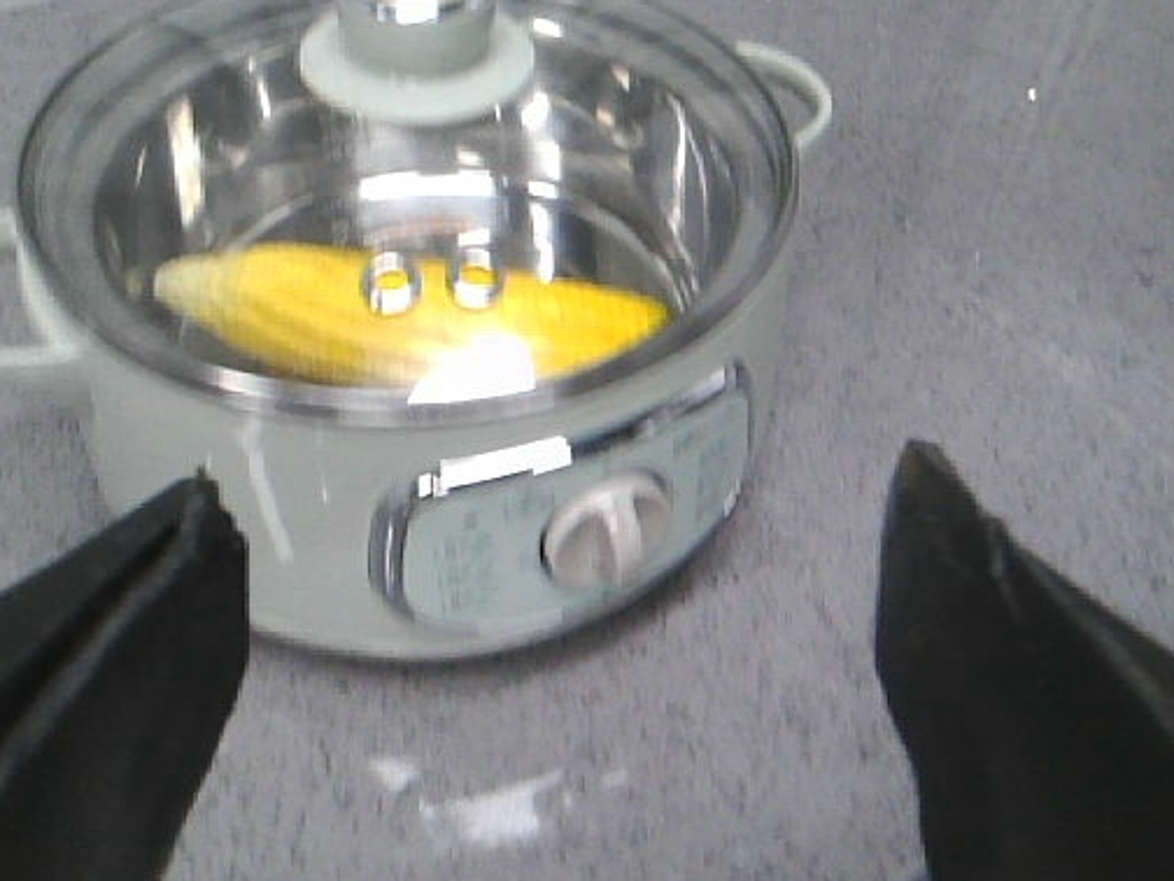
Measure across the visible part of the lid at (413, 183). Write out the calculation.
True size ≈ 22.7 cm
Opposite edges: (19, 212), (791, 156)
Size in pixels = √((791 - 19)² + (212 - 156)²) = 774 px
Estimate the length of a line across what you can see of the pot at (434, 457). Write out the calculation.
True size ≈ 25.6 cm
Opposite edges: (143, 23), (728, 510)
Size in pixels = √((728 - 143)² + (510 - 23)²) = 761 px
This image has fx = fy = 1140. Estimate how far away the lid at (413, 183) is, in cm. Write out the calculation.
Depth = focal length × true size / size in pixels = 1140 × 22.7 / 774 = 33.4 cm
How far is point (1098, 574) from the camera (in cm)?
41.2
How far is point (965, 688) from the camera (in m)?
0.10
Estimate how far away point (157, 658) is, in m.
0.09
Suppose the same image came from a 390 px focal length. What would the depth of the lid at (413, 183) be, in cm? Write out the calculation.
Depth = focal length × true size / size in pixels = 390 × 22.7 / 774 = 11.4 cm
